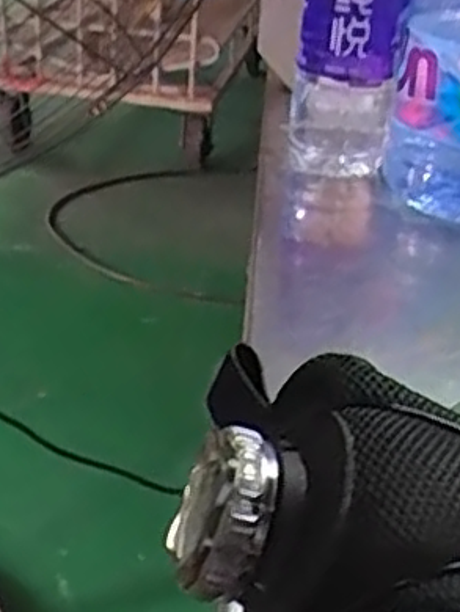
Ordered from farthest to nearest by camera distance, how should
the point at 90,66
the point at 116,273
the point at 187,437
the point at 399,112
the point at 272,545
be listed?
the point at 90,66, the point at 116,273, the point at 187,437, the point at 399,112, the point at 272,545

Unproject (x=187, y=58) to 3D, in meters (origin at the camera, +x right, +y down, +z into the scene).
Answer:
(-0.100, -0.584, 2.189)

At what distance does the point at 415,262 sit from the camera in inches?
21.62

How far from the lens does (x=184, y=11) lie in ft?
6.947

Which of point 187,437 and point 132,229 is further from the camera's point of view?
point 132,229

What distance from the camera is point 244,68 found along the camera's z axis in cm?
254.3

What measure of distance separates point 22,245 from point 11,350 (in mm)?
305

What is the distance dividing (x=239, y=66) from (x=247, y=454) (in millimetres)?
2505

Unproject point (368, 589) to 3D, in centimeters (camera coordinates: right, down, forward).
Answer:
(2.0, 4.0, 13.5)

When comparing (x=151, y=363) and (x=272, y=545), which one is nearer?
(x=272, y=545)

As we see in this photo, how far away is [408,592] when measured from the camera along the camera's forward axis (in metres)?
0.134

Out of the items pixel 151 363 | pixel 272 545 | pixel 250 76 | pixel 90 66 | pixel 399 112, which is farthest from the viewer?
pixel 250 76

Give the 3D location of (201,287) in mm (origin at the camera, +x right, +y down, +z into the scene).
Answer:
(-50, -32, 1642)

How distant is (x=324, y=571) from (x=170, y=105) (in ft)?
6.997

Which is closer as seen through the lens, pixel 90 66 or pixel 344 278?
pixel 344 278

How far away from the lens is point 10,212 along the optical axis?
6.841 feet

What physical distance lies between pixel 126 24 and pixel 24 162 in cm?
41.8

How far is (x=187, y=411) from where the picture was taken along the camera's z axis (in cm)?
145.9

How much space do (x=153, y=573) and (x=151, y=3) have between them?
1.395 meters

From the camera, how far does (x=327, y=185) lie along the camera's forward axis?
0.584 meters

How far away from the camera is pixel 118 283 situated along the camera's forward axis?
1763 mm

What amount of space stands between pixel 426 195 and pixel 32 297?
1.382 m

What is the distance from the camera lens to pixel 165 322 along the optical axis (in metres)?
1.605
